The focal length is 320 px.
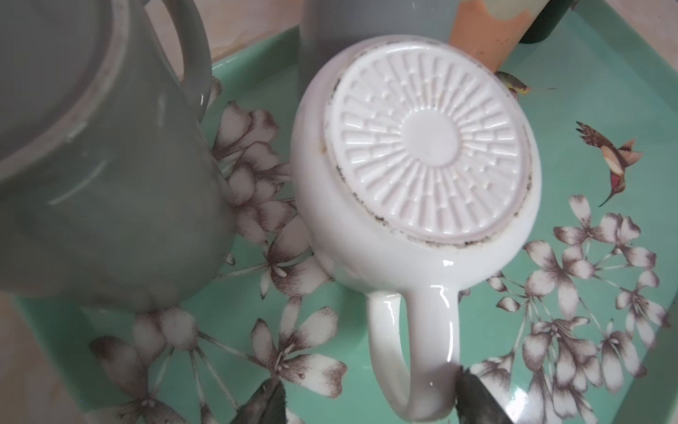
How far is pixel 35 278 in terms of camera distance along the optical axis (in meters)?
0.091

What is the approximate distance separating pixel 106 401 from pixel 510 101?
194 millimetres

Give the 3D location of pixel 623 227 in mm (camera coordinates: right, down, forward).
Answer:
(210, 11, 216)

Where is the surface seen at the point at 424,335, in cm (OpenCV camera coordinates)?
(2.7, 3.5, 9.4)

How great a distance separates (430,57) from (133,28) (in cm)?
9.2

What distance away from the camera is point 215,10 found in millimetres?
222

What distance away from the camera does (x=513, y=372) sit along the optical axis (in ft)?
0.561

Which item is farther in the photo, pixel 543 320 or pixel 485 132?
pixel 543 320

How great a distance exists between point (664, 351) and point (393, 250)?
0.226m

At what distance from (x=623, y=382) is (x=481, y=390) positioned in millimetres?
177

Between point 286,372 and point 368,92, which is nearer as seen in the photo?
point 368,92

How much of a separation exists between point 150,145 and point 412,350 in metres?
0.089

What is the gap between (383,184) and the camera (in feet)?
0.322

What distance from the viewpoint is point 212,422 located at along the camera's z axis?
0.146m

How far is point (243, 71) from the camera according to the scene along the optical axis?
196 mm

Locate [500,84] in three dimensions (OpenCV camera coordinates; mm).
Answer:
(63, -46, 119)

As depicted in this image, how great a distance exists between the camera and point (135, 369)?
0.148 meters

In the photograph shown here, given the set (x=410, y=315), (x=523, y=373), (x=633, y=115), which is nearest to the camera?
(x=410, y=315)

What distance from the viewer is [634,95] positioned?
0.266 meters

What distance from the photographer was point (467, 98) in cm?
11.5

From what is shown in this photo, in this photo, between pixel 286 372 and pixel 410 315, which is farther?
pixel 286 372

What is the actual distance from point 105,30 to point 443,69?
3.91 inches

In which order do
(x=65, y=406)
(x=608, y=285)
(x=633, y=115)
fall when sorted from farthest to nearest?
1. (x=633, y=115)
2. (x=608, y=285)
3. (x=65, y=406)
